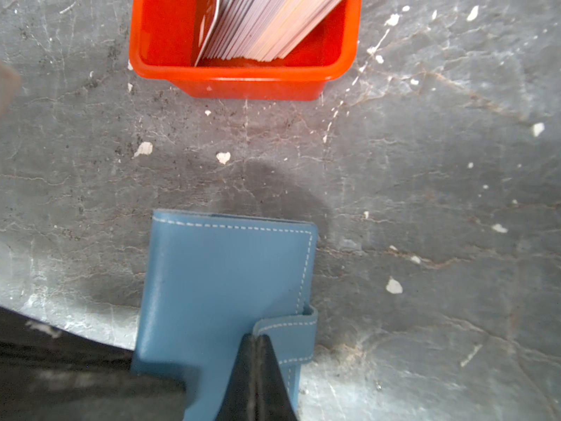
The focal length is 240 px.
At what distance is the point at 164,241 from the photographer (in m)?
0.076

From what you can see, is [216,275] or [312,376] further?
[312,376]

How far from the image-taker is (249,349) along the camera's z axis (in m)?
0.081

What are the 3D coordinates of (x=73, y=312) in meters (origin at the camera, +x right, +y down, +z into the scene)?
(-0.135, 0.062, 0.139)

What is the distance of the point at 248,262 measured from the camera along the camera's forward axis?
8.8 cm

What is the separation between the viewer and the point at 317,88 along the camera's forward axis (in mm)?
114

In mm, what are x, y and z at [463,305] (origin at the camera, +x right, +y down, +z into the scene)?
(90, 44, 127)

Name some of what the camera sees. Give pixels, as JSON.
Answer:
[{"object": "orange tray", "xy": [243, 81]}]

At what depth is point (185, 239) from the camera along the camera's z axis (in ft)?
0.255

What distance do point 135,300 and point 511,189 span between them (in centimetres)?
21.1

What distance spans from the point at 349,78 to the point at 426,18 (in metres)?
0.046

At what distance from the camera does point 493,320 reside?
4.96 inches

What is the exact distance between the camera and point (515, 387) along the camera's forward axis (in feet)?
0.410

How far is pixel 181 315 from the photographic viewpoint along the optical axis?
0.080 metres

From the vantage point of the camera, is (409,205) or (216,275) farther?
(409,205)

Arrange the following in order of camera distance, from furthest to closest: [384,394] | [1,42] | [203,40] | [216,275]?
[1,42], [384,394], [203,40], [216,275]

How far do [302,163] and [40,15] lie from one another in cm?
20.5

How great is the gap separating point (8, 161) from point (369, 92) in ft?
0.783
